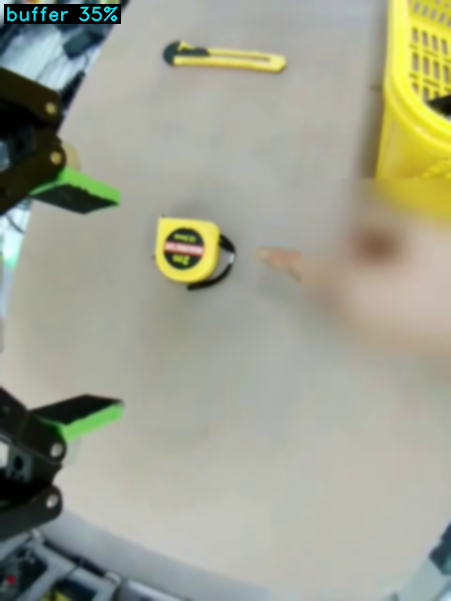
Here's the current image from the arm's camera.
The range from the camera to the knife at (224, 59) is 31.2 centimetres.
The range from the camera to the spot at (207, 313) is 32.3 centimetres.
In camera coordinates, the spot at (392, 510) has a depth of 28.5 centimetres.
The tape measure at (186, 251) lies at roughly 30.5 centimetres from the camera.
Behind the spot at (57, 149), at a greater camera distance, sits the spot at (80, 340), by 25.7 centimetres.
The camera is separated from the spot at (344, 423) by 29.8 centimetres.
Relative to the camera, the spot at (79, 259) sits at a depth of 35.0 centimetres.
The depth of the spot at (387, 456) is 28.9 centimetres.
